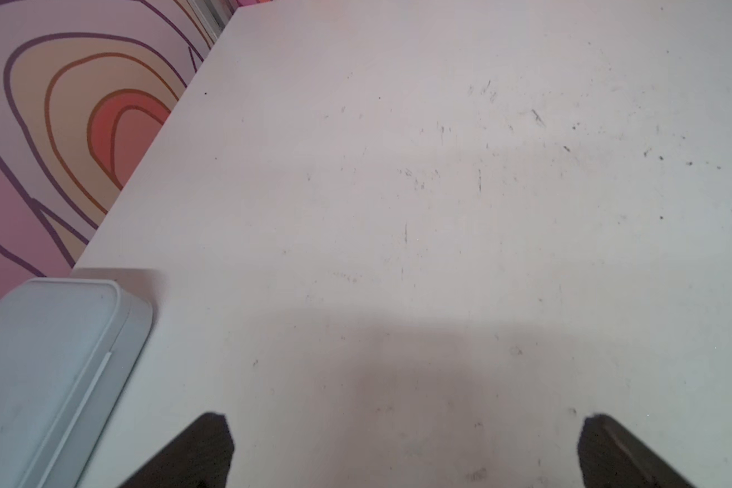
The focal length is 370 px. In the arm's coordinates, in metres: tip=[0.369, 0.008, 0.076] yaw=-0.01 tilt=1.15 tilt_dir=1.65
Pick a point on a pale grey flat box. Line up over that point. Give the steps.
Pale grey flat box: pixel (11, 404)
Where the gripper would land: (435, 471)
Gap right in the picture ~ -0.199 m
Gap up in the picture ~ 0.029 m
Picture right, in the arm's axes = (cos(yaw), sin(yaw)) = (cos(-0.01), sin(-0.01)) = (1.000, -0.010)
Picture up, in the arm's axes = (-sin(yaw), cos(yaw)) = (0.010, 1.000)
Move = gap right * picture right + gap up * picture up = -0.199 * (1.000, -0.010) + 0.029 * (0.010, 1.000) = (-0.199, 0.031) m
Goal = tip + move = (0.369, 0.008) + (-0.199, 0.031) = (0.170, 0.039) m
Distance to move = sqrt((-0.199)**2 + 0.031**2) = 0.201 m
Lined up before the move (within 0.02 m)? 0.201 >= 0.02, so no
